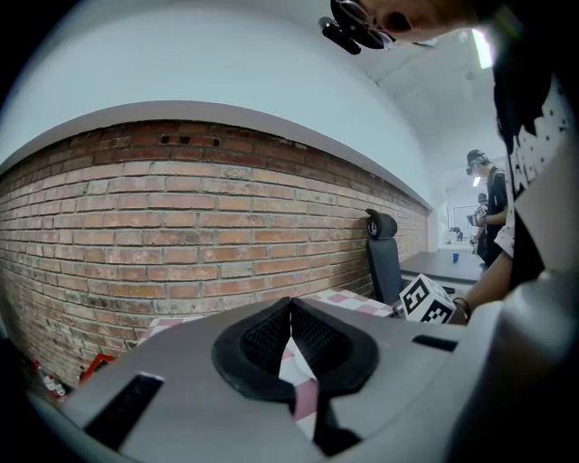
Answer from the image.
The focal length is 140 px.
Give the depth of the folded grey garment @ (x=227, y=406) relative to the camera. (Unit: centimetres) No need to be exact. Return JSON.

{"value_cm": null}

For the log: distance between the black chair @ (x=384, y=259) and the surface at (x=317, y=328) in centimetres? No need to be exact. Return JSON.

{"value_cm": 71}

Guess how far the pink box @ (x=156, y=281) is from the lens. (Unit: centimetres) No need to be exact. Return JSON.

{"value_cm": null}

